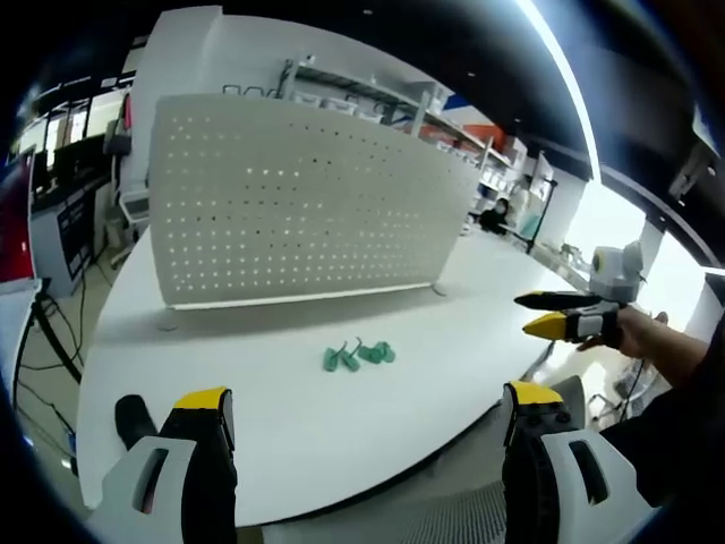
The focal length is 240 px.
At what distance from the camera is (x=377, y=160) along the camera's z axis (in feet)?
1.312

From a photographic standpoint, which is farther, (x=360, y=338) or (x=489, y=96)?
(x=489, y=96)

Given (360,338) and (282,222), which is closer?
(282,222)

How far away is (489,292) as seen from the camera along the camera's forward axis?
792mm

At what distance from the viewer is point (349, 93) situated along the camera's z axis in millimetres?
2232

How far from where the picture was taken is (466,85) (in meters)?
2.507

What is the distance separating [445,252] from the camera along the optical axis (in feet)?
2.165

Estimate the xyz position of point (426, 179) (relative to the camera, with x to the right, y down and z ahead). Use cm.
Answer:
(13.1, -21.1, 47.9)

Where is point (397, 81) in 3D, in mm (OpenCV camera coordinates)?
(413, -2602, 2393)

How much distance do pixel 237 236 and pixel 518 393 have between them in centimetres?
40.7

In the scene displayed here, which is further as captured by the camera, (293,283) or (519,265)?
(519,265)

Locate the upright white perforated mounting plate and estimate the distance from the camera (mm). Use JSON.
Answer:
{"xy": [306, 204], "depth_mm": 386}

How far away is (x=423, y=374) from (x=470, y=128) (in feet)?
14.223

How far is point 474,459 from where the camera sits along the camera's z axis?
0.277 metres

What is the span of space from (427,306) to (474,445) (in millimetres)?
369

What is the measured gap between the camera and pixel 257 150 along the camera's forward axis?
0.293m

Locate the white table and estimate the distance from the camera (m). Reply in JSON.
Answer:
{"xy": [283, 453], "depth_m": 0.225}

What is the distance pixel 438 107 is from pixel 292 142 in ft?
9.579

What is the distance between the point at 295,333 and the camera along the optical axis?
0.411 meters
